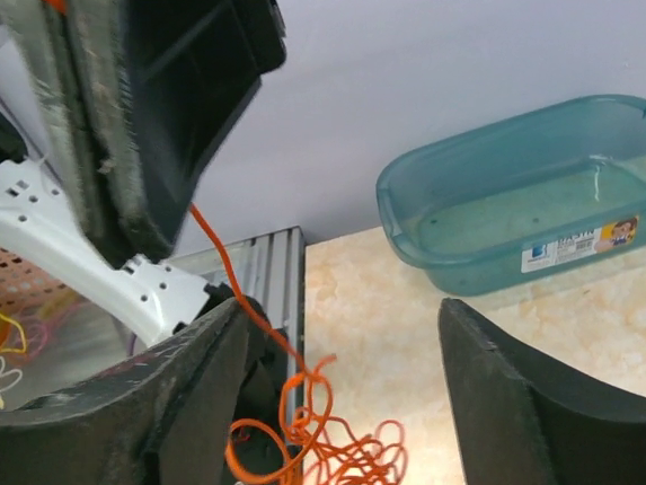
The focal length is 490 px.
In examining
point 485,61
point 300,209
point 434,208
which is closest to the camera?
point 485,61

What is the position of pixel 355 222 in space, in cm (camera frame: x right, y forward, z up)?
(5.3, 76.2, 3.1)

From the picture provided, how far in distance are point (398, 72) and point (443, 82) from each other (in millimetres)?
62

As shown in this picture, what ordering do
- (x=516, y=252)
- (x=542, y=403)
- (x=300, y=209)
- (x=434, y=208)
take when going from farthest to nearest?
(x=300, y=209) → (x=434, y=208) → (x=516, y=252) → (x=542, y=403)

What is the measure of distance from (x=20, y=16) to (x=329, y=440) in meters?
0.443

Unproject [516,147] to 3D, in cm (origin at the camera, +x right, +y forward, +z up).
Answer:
(27.1, 65.9, 13.3)

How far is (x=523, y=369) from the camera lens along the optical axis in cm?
8.7

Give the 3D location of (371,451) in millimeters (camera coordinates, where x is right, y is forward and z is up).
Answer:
(45, 445, -192)

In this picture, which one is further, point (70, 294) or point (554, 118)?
point (70, 294)

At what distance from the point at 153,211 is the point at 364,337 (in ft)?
1.569

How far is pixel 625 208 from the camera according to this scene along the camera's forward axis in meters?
0.463

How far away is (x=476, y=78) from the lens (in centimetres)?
62.6

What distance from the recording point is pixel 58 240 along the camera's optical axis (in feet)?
1.321

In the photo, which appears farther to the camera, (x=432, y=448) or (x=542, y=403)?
(x=432, y=448)

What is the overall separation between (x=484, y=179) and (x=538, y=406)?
2.119 ft

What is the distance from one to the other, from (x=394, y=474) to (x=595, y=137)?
517mm

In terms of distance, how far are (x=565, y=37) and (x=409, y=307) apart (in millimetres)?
396

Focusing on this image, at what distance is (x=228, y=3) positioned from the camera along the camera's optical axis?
0.444ft

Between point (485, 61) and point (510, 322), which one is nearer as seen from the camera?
point (510, 322)

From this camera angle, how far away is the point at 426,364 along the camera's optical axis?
49.7cm

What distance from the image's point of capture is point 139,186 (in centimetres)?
9.3

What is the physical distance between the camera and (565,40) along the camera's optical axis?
1.954 ft

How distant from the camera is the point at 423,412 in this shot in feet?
1.499
